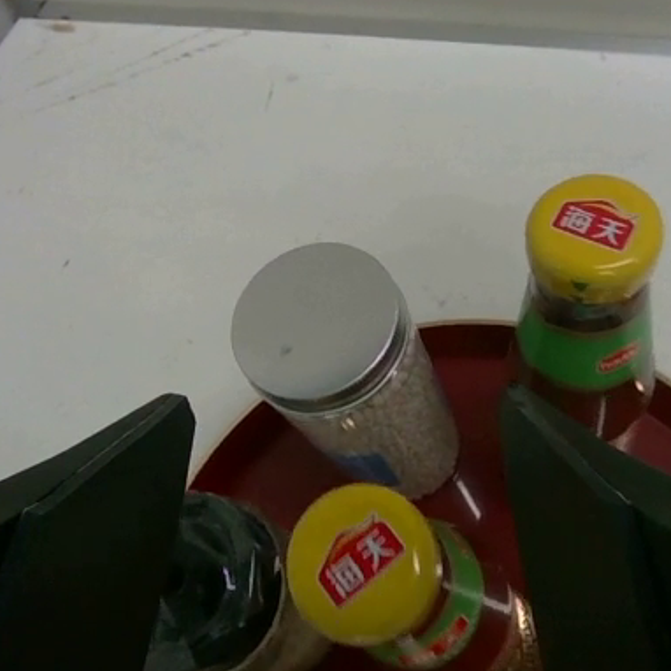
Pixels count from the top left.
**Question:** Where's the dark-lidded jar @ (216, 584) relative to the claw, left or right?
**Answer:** left

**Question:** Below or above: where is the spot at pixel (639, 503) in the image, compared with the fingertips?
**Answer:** below

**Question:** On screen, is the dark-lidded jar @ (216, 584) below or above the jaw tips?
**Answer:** below

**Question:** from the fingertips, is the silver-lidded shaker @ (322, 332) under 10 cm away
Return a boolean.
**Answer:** true

